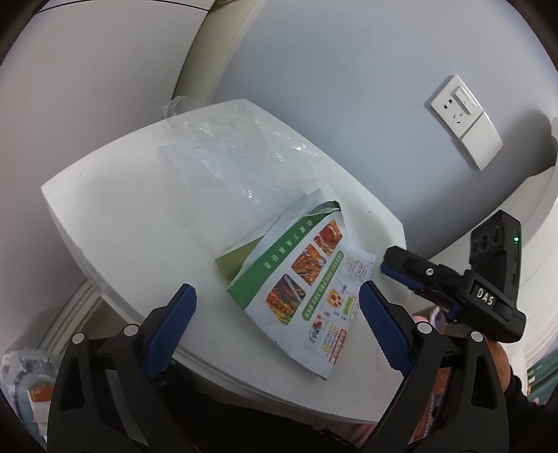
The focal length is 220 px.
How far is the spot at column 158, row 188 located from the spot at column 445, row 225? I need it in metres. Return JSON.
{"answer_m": 0.513}
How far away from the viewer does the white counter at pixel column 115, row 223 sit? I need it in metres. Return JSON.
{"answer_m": 0.105}
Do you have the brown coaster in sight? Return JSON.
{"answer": false}
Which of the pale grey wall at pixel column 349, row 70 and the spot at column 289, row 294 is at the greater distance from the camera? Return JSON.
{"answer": "pale grey wall at pixel column 349, row 70"}
